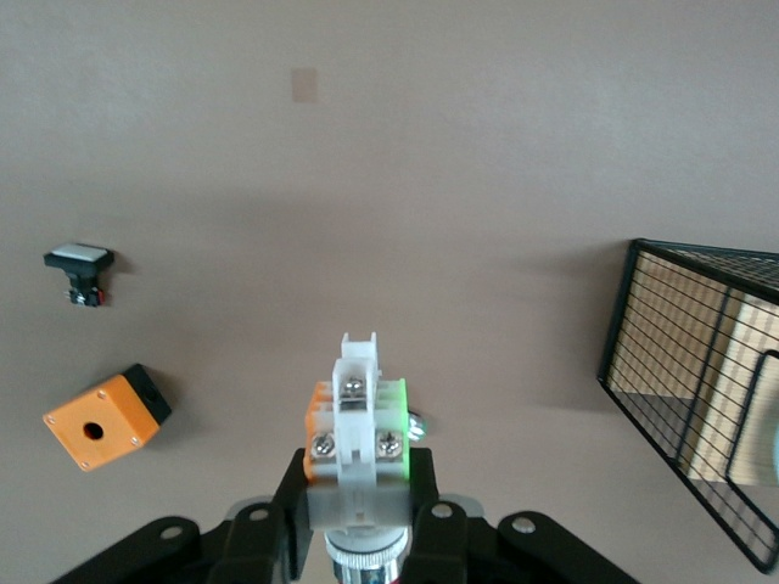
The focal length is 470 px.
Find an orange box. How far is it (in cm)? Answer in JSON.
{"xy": [108, 417], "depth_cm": 46.3}
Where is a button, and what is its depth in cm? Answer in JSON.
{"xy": [358, 425], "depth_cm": 13.1}
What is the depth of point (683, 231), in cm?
45.7
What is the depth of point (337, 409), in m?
0.13
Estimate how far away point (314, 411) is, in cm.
14.5
